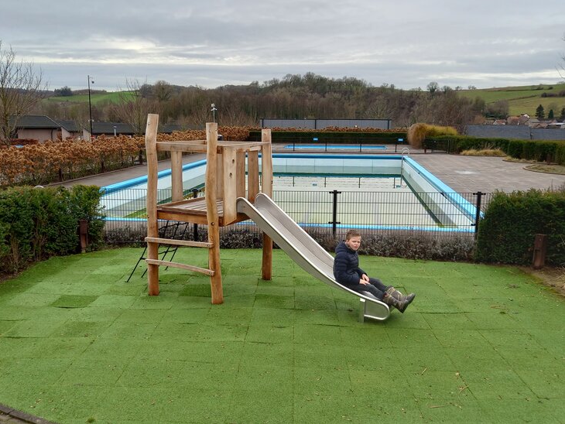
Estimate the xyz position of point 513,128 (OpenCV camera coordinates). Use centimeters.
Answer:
(1945, -707, 4089)

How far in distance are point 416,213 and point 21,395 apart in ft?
28.8

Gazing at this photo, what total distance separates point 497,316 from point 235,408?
3824mm

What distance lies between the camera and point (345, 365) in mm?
4891

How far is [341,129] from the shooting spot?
48.2 metres

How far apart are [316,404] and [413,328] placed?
83.9 inches

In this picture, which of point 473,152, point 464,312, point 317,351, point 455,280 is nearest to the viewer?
point 317,351

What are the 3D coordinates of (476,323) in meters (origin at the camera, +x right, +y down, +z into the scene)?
(2.40, 1.38, 6.01)

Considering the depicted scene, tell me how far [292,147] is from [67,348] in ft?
116

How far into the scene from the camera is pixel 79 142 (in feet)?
68.8

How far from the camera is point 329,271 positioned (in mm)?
6829

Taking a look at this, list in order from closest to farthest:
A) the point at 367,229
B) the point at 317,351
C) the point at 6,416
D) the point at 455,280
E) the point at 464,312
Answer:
1. the point at 6,416
2. the point at 317,351
3. the point at 464,312
4. the point at 455,280
5. the point at 367,229

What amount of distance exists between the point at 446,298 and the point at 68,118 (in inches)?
3126

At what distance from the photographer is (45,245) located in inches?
338

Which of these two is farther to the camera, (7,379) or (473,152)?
(473,152)

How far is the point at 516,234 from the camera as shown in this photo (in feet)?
27.9

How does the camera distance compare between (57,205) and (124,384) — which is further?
(57,205)

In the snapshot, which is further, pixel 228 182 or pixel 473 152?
pixel 473 152

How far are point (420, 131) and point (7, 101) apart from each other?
29294 millimetres

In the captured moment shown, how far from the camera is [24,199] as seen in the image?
7907mm

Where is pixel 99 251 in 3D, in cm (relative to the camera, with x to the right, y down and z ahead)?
(-353, 75, 937)

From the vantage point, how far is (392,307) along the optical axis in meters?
6.39

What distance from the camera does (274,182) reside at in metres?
20.4
